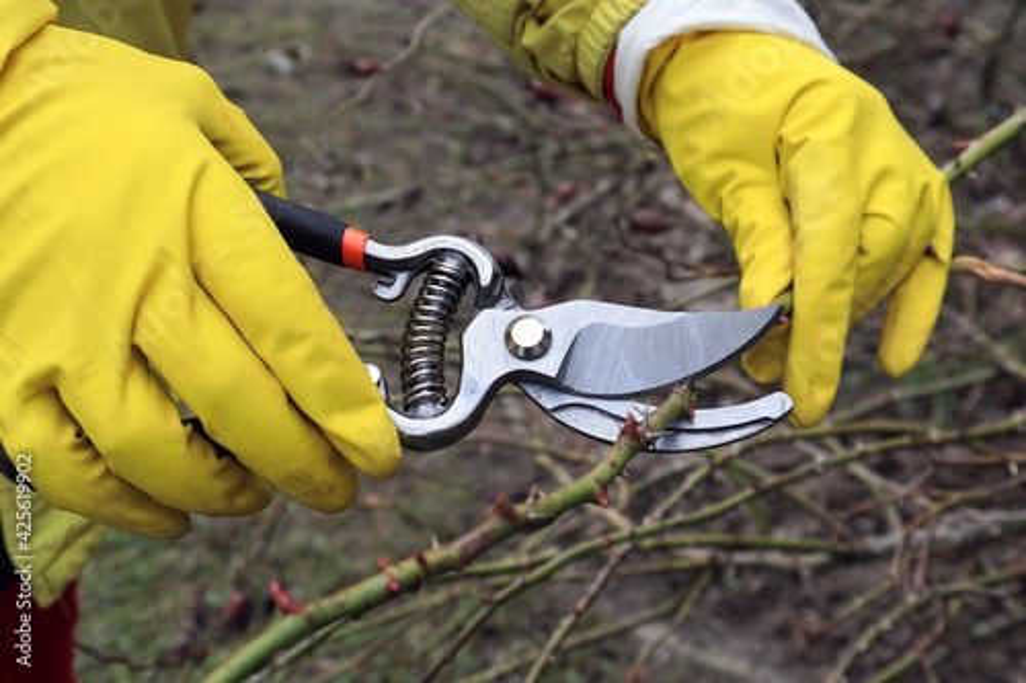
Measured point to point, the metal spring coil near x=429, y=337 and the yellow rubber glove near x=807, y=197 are four inches apart.
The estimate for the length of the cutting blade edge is two inches.
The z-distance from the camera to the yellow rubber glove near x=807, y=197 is fifteen inches.
